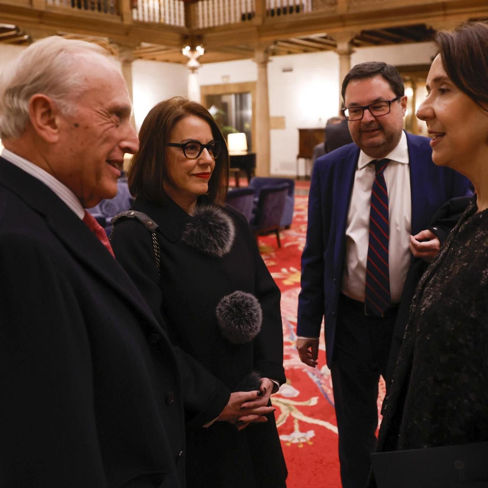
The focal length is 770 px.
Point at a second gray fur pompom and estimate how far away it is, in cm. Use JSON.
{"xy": [210, 231], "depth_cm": 171.2}
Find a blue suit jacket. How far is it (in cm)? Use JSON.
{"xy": [336, 220], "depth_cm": 202.9}
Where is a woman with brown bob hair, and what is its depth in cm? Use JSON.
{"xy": [206, 286], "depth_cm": 168.9}
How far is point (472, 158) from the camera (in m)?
1.320
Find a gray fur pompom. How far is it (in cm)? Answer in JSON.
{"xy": [239, 317], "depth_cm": 170.2}
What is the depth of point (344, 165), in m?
2.051
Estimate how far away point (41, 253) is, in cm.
112.2
